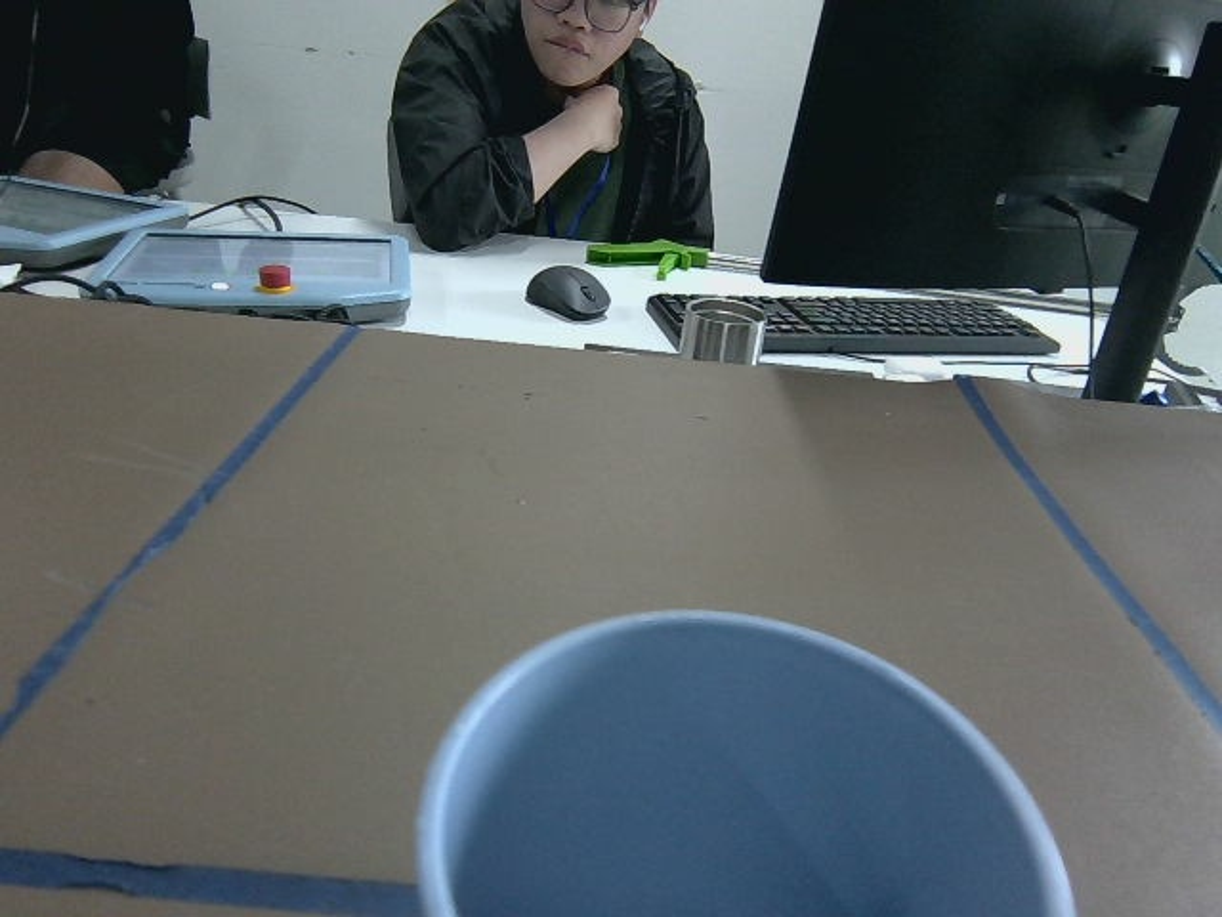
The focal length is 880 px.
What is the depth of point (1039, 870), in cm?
12.4
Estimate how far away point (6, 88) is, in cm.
132.3
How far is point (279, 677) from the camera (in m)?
0.291
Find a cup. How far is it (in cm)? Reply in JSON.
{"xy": [722, 329], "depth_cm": 60.3}
